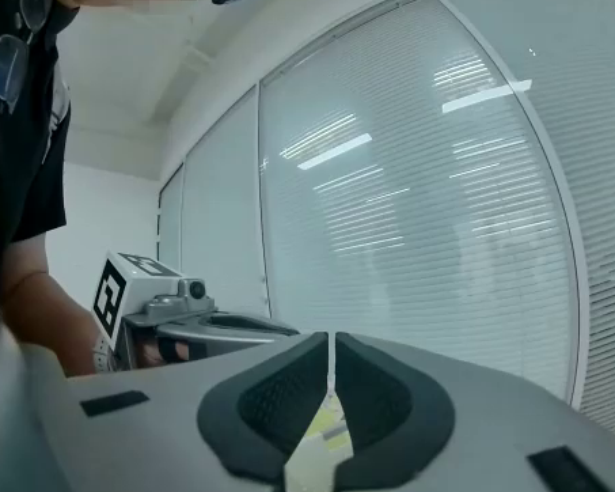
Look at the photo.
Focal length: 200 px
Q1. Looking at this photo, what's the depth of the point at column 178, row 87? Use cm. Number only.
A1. 207.3

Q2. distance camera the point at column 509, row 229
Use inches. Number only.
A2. 15.8

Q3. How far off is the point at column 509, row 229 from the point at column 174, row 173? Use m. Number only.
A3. 2.707

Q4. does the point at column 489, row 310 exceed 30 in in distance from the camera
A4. no

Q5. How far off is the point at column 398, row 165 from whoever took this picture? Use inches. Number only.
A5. 23.8

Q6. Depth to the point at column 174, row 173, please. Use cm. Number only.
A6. 202.0

